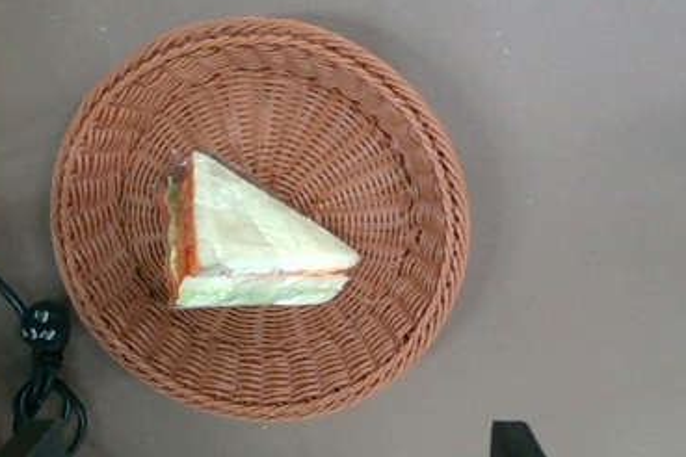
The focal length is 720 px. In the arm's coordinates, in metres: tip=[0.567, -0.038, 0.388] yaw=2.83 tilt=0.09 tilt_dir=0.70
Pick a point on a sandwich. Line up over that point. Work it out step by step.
Sandwich: at (244, 236)
Going straight down, the gripper lands at: (341, 150)
Error right in the picture ≈ -0.060 m
Error up in the picture ≈ -0.041 m
Picture right, in the arm's axes = (cos(yaw), sin(yaw)) = (cos(2.83), sin(2.83)) = (-0.952, 0.307)
Picture up, in the arm's axes = (-sin(yaw), cos(yaw)) = (-0.307, -0.952)
Move = error right · picture right + error up · picture up = -0.060 · (-0.952, 0.307) + (-0.041) · (-0.307, -0.952) = (0.070, 0.021) m
Goal = tip + move = (0.567, -0.038) + (0.070, 0.021) = (0.637, -0.017) m
Length of the move = √(0.070² + 0.021²) = 0.073 m
Lined up before moving (within 0.02 m)? 0.073 ≥ 0.02, so no
